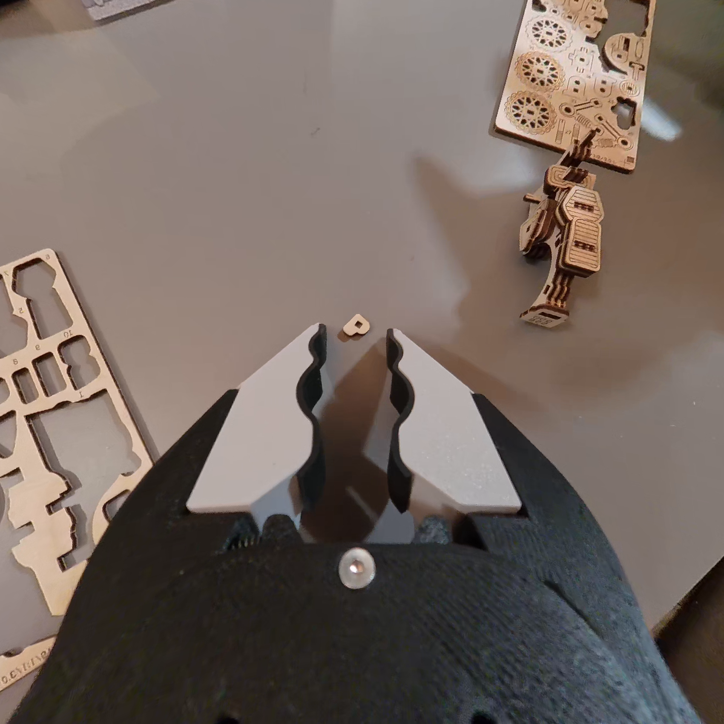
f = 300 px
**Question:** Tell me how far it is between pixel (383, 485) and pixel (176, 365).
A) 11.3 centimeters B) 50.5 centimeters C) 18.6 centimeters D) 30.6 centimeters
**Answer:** A

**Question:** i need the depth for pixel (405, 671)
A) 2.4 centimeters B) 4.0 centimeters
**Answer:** B

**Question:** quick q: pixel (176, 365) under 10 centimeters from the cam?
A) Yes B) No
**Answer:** B

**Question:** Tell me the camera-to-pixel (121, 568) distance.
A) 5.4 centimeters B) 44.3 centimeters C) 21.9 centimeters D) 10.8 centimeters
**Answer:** A

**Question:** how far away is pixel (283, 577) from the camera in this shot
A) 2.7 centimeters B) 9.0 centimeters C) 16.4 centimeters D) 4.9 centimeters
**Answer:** D

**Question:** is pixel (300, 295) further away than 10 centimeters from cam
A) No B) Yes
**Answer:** B

